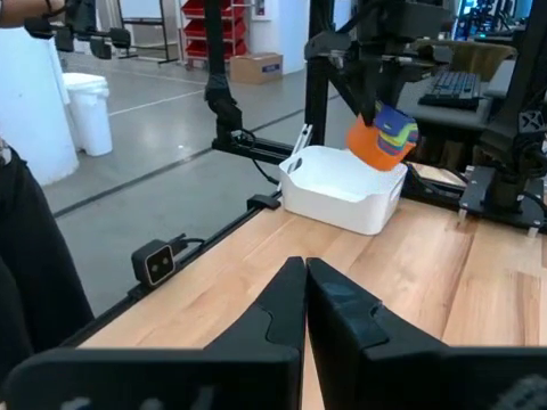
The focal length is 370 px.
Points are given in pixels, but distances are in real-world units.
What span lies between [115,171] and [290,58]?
3.692 metres

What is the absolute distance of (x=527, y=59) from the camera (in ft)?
1.718

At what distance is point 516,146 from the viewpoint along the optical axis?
55.5 centimetres

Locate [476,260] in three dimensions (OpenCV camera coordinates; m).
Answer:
(0.298, 0.081, 0.538)

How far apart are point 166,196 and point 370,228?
209.2 cm

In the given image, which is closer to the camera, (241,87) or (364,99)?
(364,99)

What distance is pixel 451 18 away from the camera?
15.16 inches

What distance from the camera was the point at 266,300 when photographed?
2.98 inches

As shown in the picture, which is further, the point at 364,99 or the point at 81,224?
the point at 81,224

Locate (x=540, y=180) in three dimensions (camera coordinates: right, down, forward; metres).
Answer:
(0.504, -0.046, 0.693)

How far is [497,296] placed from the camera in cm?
47.3

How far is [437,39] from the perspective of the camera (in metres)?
0.413

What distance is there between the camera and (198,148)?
3.229 metres

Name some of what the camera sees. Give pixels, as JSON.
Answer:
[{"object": "basket", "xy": [339, 188]}]

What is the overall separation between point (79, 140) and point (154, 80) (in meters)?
2.587

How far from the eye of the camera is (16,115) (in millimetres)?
2344

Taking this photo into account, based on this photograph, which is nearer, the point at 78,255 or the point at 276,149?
the point at 276,149

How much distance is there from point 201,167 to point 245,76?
2718mm
